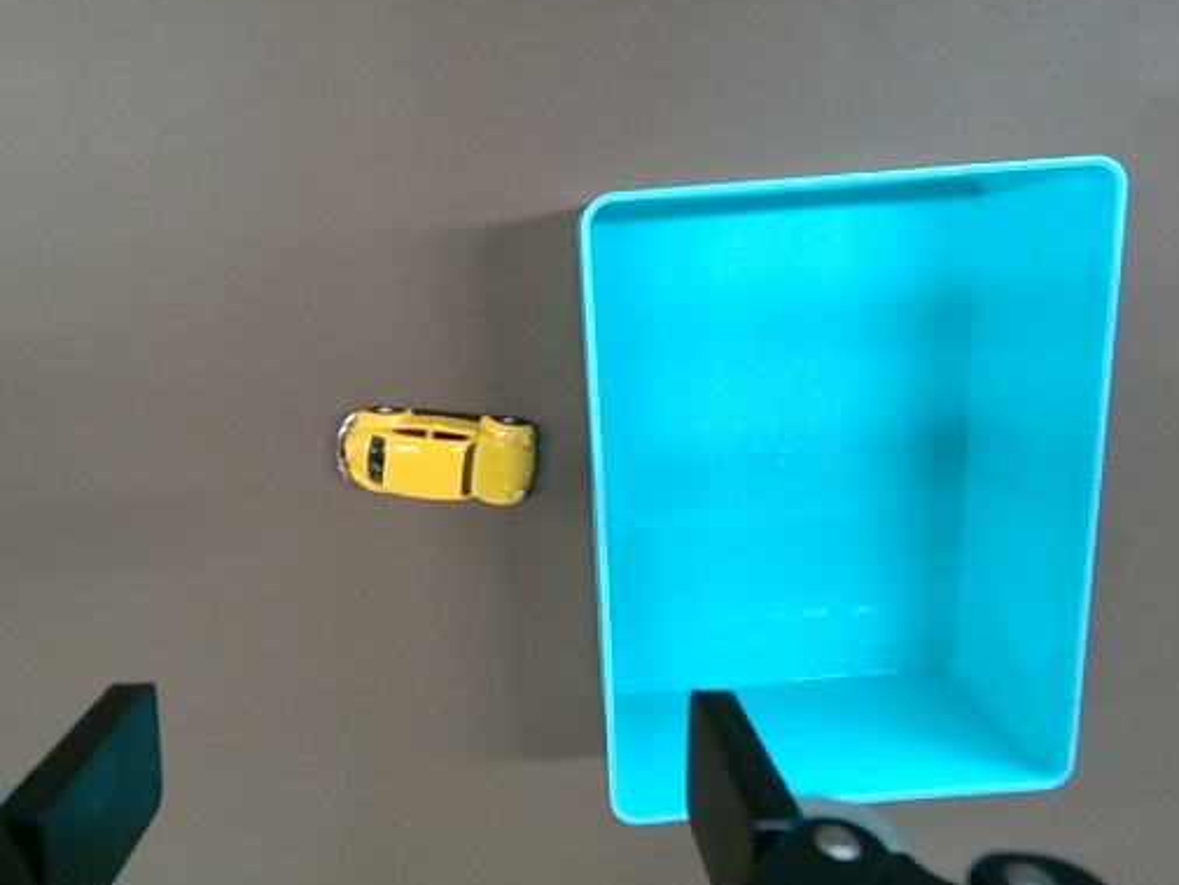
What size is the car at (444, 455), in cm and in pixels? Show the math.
Real size ≈ 10.8 cm
Edges: (337, 447), (532, 463)
Size in the image = sqrt((532 - 337)^2 + (463 - 447)^2) = 196 px
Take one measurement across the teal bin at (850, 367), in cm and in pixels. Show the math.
Real size ≈ 32.9 cm
Edges: (851, 176), (884, 799)
Size in the image = sqrt((884 - 851)^2 + (799 - 176)^2) = 624 px
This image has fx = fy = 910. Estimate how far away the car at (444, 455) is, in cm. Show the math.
Distance from the camera = focal length * real size / size in the image = 910 * 10.8 / 196 = 50.1 cm
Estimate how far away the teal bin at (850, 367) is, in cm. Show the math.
Distance from the camera = focal length * real size / size in the image = 910 * 32.9 / 624 = 48.0 cm
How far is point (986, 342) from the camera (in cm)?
50.0
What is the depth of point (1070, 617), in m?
0.451
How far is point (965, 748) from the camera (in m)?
0.490
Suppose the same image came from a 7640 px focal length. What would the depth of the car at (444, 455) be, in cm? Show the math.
Distance from the camera = focal length * real size / size in the image = 7640 * 10.8 / 196 = 421.0 cm
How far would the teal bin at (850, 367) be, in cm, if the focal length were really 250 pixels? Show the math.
Distance from the camera = focal length * real size / size in the image = 250 * 32.9 / 624 = 13.2 cm
